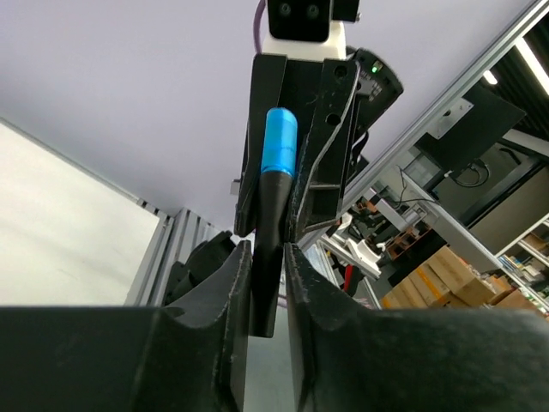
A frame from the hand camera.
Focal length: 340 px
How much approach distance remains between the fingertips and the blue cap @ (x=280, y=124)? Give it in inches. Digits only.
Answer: 2.5
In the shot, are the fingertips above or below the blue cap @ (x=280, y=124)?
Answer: below
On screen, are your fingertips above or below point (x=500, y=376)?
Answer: above
